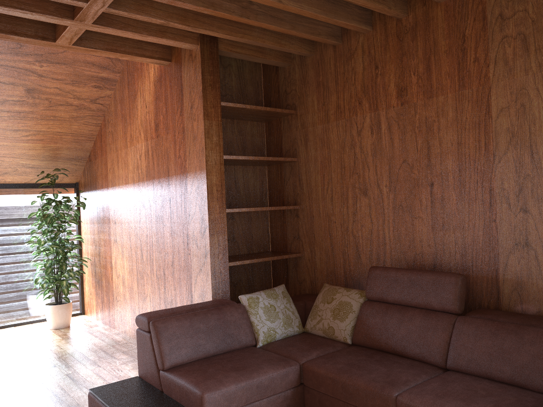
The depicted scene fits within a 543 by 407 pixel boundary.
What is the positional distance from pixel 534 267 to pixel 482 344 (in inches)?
19.2

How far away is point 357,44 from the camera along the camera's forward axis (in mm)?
3216

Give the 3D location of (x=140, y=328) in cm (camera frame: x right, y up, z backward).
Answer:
(-81, -72, -276)

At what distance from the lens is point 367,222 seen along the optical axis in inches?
126

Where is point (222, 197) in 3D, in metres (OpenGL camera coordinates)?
(-0.40, 0.06, -3.29)

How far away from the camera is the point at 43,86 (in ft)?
13.7

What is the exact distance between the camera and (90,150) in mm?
5138

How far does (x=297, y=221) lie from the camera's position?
3.78m

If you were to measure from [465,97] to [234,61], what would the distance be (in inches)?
78.2

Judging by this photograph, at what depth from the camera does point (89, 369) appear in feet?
11.7

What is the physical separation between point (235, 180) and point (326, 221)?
33.7 inches

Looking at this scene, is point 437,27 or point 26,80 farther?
point 26,80

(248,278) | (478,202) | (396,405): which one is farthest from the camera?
(248,278)

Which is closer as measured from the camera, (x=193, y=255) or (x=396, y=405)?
(x=396, y=405)

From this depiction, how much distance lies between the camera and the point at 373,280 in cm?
289

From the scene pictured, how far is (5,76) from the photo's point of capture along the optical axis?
3.94 metres

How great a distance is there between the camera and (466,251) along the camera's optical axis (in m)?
2.65

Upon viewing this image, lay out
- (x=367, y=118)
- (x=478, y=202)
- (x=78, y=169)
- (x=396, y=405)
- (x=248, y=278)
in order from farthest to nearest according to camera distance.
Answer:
(x=78, y=169) > (x=248, y=278) > (x=367, y=118) > (x=478, y=202) > (x=396, y=405)

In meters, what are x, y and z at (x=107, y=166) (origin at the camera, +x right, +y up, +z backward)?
(-1.73, 0.40, -4.74)

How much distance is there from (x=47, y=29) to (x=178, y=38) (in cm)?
83

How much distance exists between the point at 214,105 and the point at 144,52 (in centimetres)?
70

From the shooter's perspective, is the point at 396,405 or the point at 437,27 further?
the point at 437,27

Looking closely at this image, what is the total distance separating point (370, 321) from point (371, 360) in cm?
32
